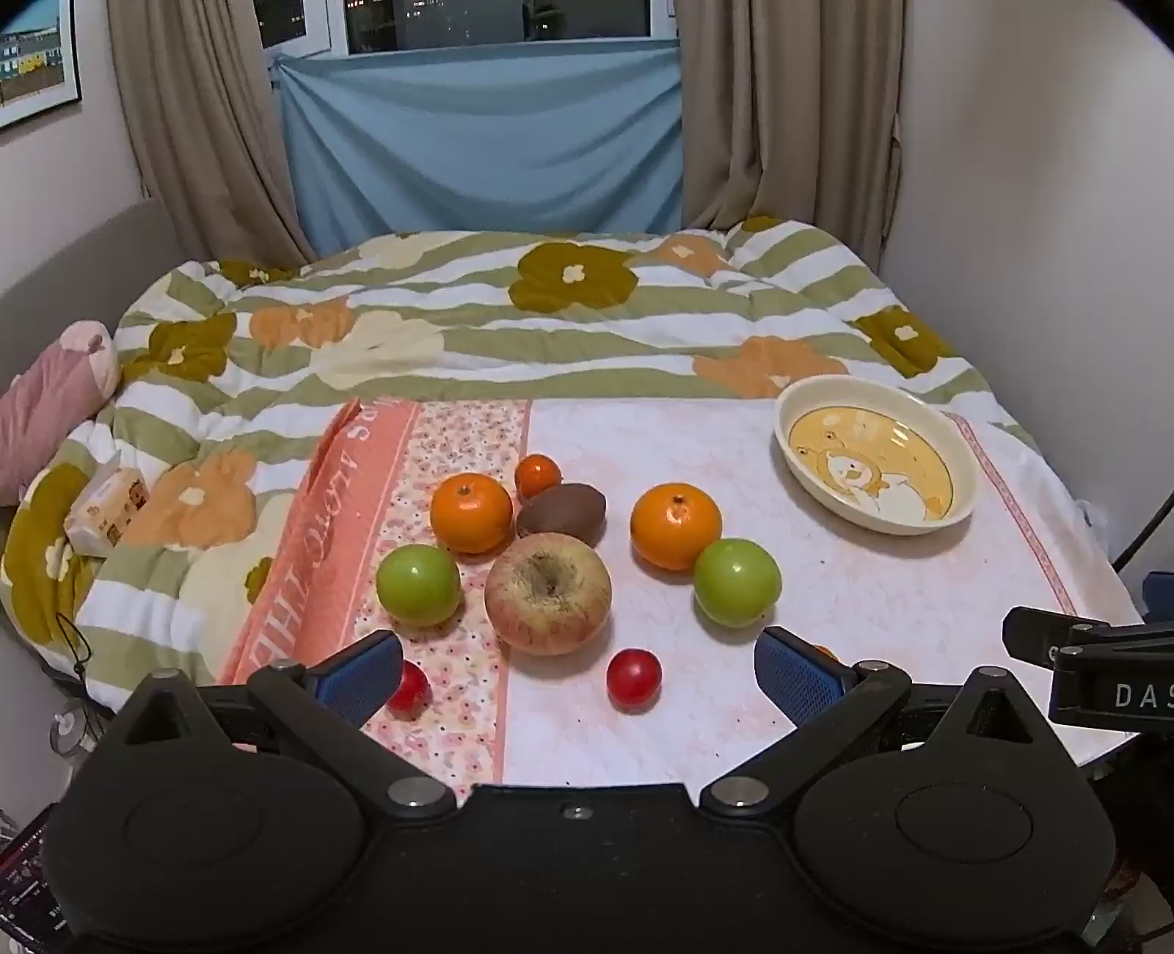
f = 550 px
A grasp on the apple at (x=548, y=591) requires a jaw opening of about 7.1 centimetres.
Of the pair the apple at (x=548, y=591) and the kiwi, the one farther out is the kiwi.
